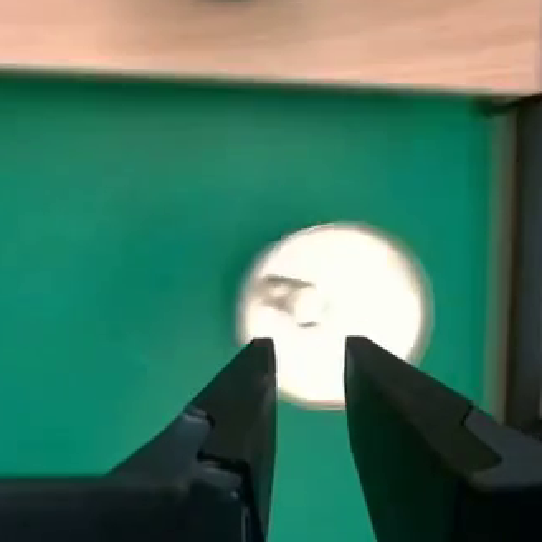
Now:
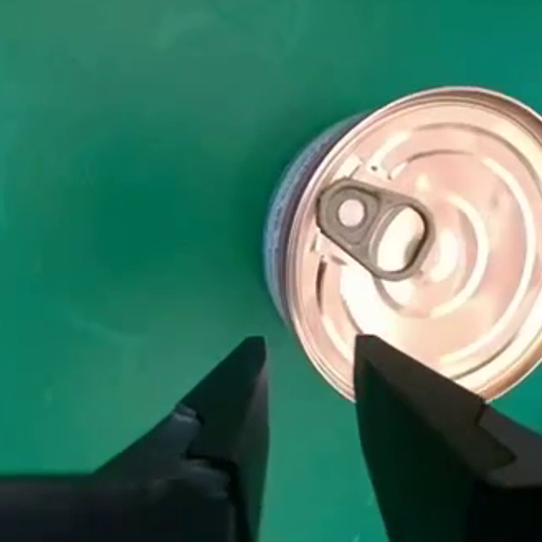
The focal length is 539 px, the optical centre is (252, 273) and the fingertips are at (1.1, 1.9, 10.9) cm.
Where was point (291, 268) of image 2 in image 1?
[245, 320]
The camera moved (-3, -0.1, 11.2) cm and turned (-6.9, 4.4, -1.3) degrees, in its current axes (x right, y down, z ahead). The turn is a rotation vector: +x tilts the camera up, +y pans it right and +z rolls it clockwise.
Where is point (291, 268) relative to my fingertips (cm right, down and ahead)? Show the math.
In image 1: (245, 320)
Lens distortion: small
Corrected for the turn = (245, 320) rotated by (6.9, -4.4, 1.3) degrees = (203, 254)
Disparity in x = 203 - 291 = -88 px
Pixels from centre = 203 - 252 = -49 px
Depth = (focal length · move right - pixels from centre · move ahead) / disparity = (539 · (-3) - (-49) · 11.2) / (-88) = (-1617 - (-548.8)) / (-88) = -1068.2 / (-88) = 12.1 cm
Right of the camera = (x - centre x) · depth / focal length = (291 - 252) · 12.1 / 539 = 0.9 cm
Down from the camera = (y - centre y) · depth / focal length = (268 - 273) · 12.1 / 539 = -0.1 cm
Offset = (right, down, depth) - fingertips = (0.9, -0.1, 12.1) - (1.1, 1.9, 10.9) = (-0.2, -2.0, 1.2) cm
Between the fingers? no
